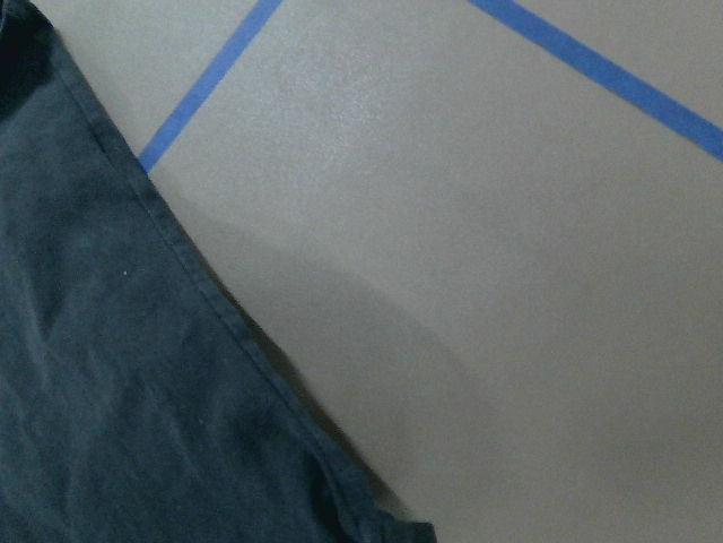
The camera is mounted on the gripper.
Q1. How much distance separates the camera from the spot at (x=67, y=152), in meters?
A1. 0.238 meters

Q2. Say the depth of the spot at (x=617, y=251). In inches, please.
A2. 7.5 inches

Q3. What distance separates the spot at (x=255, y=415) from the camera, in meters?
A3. 0.197 meters

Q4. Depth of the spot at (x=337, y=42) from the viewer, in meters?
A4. 0.228 meters

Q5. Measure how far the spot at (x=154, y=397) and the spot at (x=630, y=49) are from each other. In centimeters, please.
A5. 22.7 centimeters

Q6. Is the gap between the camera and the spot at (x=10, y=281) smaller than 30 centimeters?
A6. yes

